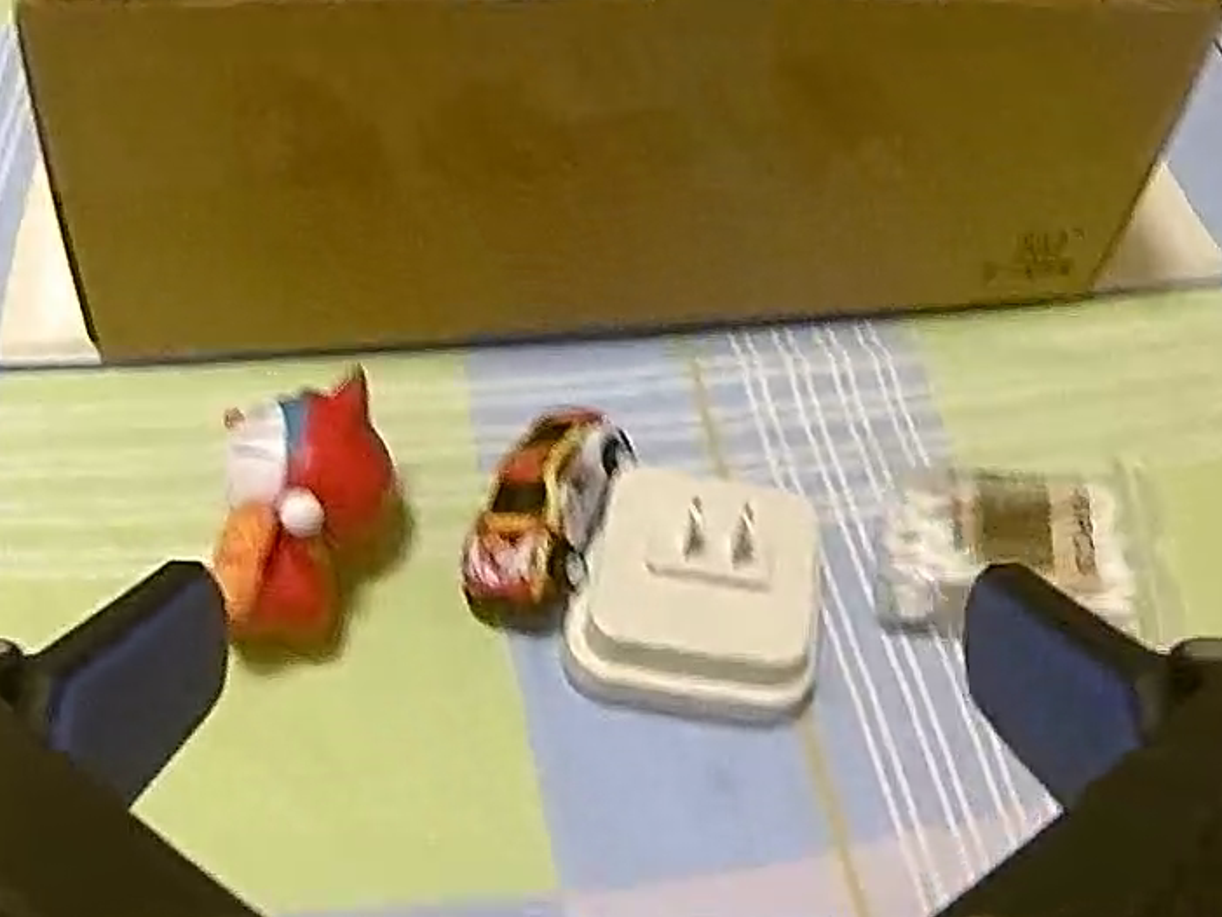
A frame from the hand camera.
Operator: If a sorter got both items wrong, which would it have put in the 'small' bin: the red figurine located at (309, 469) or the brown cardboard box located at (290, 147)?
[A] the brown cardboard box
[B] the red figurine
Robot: [A] the brown cardboard box
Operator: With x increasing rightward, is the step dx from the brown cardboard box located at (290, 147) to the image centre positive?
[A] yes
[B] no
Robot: [A] yes
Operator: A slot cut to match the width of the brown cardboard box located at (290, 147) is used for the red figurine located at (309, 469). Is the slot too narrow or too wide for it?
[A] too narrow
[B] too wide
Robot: [B] too wide
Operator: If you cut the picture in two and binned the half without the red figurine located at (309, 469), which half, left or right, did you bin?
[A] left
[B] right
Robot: [B] right
